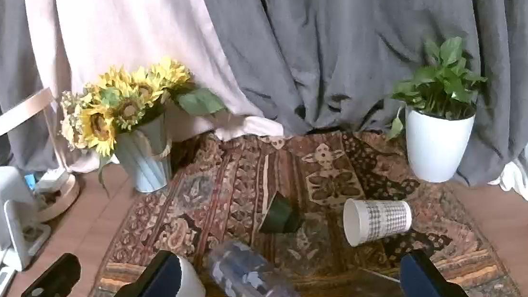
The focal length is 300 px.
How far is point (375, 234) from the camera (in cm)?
41.2
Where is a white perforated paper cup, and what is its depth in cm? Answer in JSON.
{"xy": [369, 221], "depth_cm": 40.4}
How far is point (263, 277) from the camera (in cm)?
33.0
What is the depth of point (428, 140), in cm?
48.7
